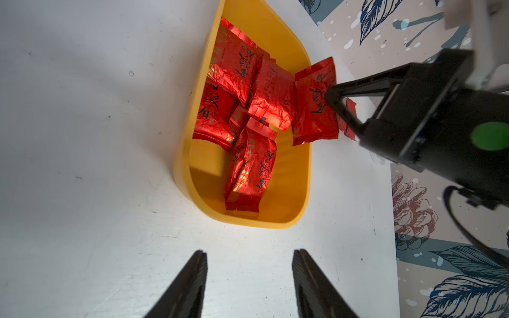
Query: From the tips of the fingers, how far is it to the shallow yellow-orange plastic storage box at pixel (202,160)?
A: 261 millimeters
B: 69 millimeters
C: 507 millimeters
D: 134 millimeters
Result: D: 134 millimeters
